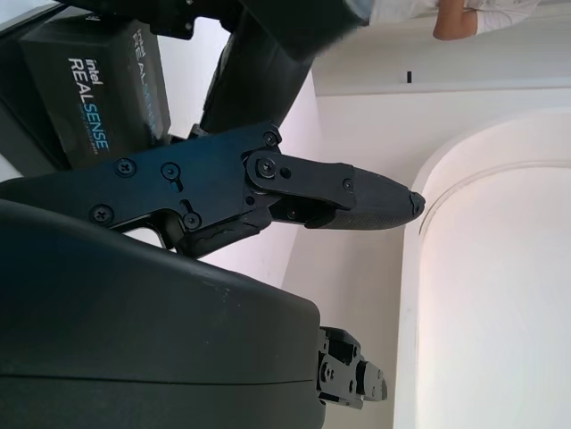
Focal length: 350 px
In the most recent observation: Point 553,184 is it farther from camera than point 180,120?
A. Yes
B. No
A
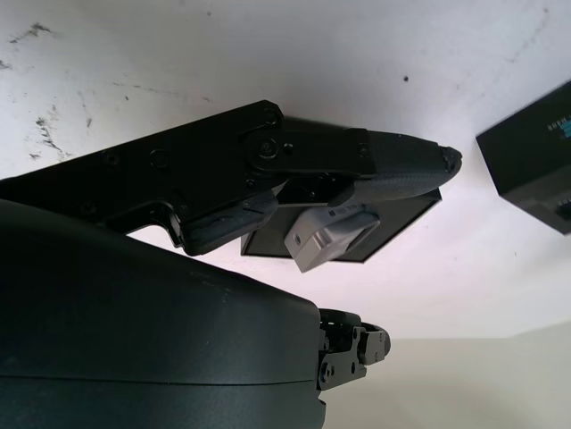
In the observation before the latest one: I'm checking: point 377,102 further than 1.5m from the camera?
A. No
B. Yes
A
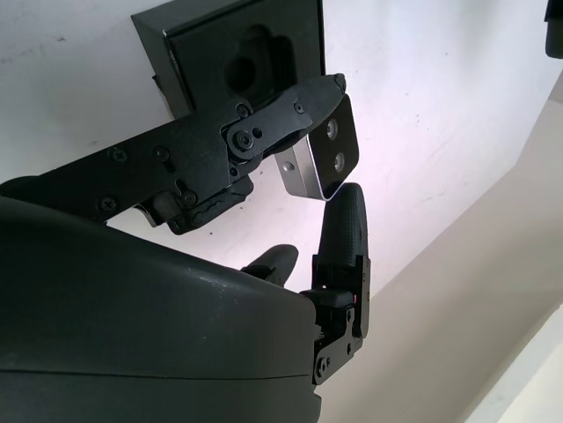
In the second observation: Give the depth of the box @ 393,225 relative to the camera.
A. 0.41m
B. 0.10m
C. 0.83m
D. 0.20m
D
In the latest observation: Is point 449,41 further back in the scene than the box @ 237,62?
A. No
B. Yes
B
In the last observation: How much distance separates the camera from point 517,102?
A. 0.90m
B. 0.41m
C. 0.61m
C
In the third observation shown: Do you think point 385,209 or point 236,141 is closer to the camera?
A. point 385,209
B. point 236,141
B
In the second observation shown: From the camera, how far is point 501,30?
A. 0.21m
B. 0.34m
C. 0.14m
C
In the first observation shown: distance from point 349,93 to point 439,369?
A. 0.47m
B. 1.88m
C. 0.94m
C
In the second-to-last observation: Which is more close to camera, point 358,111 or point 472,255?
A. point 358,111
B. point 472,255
A
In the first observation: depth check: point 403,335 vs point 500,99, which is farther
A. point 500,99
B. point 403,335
A
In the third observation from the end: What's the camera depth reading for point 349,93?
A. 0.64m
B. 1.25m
B
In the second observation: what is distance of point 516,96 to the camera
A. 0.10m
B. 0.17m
B
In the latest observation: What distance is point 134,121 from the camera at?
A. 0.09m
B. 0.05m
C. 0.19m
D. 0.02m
C
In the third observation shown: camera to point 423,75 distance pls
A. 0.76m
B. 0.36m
B
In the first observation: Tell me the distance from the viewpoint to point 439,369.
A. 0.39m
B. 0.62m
B
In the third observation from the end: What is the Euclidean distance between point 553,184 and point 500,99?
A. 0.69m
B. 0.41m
B
